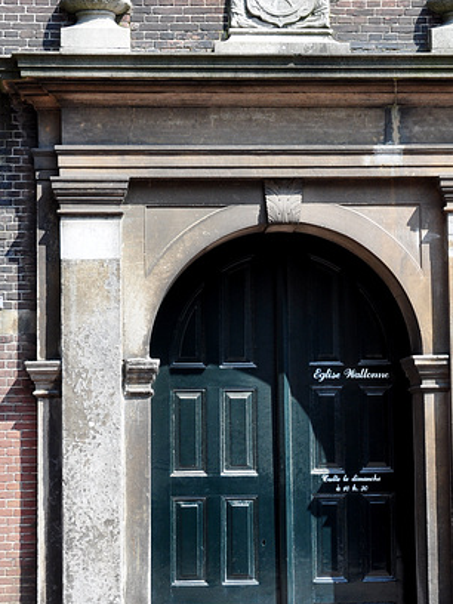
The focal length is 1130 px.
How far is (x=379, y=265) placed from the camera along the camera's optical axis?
26.0 ft

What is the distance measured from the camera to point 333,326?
8.23 meters

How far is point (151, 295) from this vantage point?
25.5 ft

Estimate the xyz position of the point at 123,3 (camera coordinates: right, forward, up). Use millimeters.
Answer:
(-708, 7855, 2058)

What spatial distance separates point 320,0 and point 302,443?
315 centimetres

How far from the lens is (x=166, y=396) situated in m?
8.11

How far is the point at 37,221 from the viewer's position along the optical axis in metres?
7.87

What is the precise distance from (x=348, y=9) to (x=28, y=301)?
3.07 meters

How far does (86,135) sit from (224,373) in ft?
6.37

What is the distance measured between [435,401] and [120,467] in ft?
7.23

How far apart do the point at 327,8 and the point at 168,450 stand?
131 inches

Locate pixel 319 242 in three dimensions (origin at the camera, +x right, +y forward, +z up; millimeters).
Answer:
(678, 8264, 439)

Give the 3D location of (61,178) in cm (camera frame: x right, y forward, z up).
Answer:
(-111, 770, 84)

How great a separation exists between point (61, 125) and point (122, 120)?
42cm

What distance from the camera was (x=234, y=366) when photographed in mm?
8173

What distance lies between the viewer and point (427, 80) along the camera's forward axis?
7.68m

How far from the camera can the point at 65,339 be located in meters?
7.70

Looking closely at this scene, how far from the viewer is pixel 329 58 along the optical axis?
760cm
